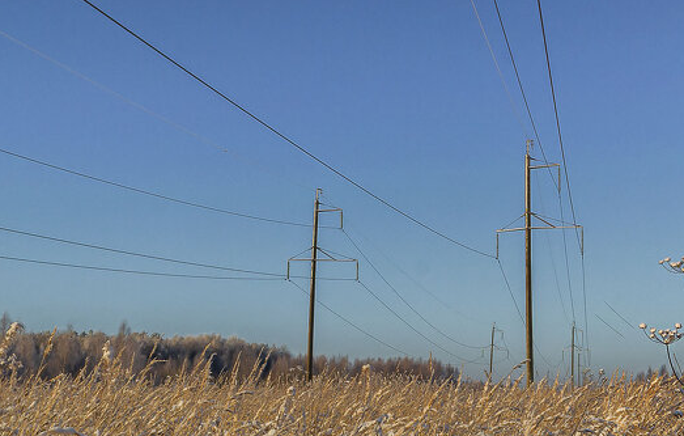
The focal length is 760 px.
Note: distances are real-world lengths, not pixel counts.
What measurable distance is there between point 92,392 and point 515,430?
11.6 ft

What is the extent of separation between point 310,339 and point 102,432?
809 inches

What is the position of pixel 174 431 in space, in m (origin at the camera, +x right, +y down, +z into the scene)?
(-0.83, 1.10, 4.04)

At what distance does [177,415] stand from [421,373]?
583cm

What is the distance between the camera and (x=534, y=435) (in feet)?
13.3

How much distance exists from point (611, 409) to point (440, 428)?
3.60 ft

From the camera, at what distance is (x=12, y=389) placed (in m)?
6.90

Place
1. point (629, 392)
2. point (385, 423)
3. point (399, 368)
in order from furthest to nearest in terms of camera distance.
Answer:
point (399, 368) > point (629, 392) > point (385, 423)

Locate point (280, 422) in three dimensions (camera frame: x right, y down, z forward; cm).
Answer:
(-36, 128, 483)

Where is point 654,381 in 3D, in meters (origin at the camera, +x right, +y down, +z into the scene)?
(2.27, 1.19, 5.22)

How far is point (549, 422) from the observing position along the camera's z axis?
4.58 meters

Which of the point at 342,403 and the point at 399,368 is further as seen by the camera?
the point at 399,368

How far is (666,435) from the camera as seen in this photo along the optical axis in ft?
12.7

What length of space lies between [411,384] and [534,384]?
1392 millimetres

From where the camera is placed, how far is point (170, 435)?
4162mm

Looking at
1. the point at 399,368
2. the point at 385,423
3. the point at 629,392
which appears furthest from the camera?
the point at 399,368

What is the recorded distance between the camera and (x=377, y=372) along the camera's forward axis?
955cm

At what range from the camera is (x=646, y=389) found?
5.08 m

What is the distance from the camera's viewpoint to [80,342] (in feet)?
197

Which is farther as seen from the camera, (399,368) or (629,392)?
(399,368)

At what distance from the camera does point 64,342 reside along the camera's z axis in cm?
4501

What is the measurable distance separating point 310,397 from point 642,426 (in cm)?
357
